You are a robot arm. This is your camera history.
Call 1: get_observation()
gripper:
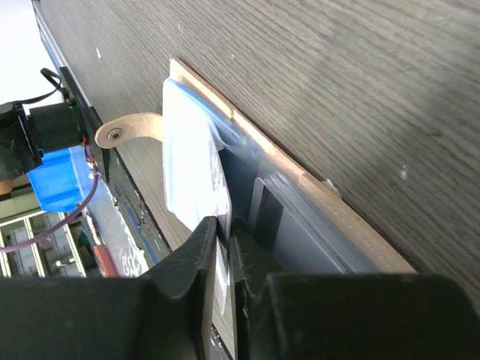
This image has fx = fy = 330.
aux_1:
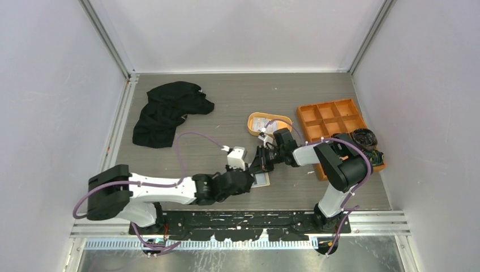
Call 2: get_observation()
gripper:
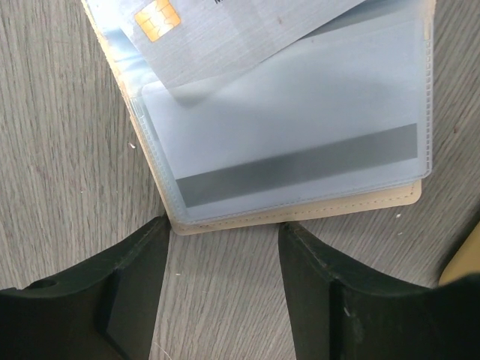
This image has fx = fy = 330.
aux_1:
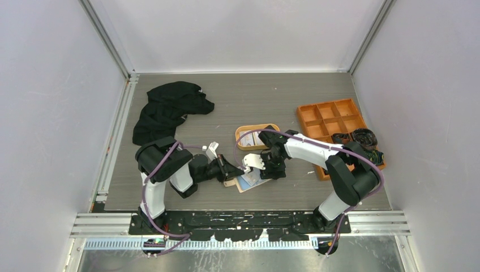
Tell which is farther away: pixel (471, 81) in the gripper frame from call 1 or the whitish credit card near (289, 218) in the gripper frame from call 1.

the whitish credit card near (289, 218) in the gripper frame from call 1

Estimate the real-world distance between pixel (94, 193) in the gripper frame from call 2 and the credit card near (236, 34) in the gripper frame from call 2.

9.1 centimeters

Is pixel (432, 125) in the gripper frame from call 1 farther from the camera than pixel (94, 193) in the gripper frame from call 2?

no

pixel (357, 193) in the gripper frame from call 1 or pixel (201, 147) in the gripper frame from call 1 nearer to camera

pixel (357, 193) in the gripper frame from call 1

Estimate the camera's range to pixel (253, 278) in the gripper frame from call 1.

7.9 centimeters

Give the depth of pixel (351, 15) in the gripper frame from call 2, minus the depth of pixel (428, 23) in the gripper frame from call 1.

2.6 centimeters

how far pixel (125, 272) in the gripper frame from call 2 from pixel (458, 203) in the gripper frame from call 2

14.0 centimeters

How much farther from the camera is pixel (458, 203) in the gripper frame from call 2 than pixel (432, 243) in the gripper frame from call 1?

6.4 centimeters

